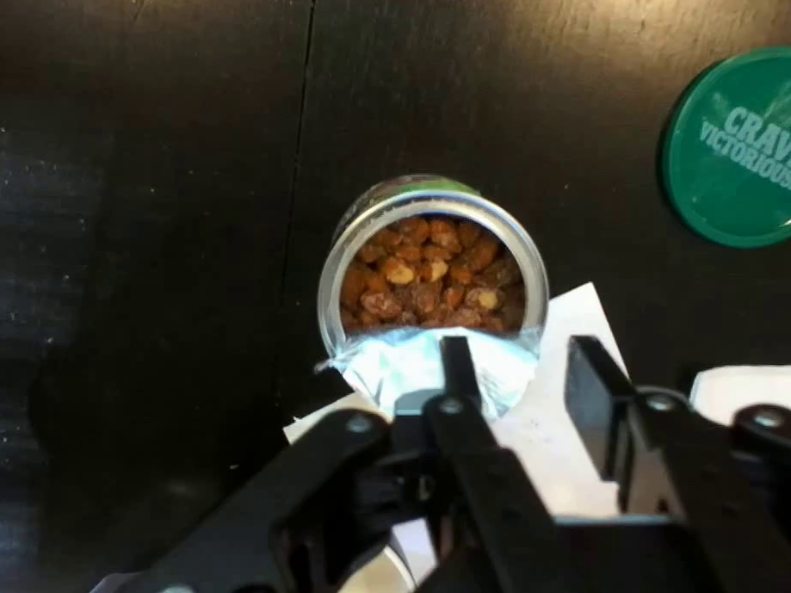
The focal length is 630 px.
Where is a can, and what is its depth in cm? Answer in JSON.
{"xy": [460, 203], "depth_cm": 22.1}
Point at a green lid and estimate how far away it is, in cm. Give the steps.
Location: (763, 137)
Endpoints: (761, 49), (761, 245)
Apparent size = 245 − 49 = 196 px
True size ≈ 8.6 cm
Distance = focal length × true size / apparent size = 630 × 8.6 / 196 = 27.6 cm
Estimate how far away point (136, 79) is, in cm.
26.3
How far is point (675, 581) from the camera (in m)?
0.084
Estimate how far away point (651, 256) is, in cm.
29.9
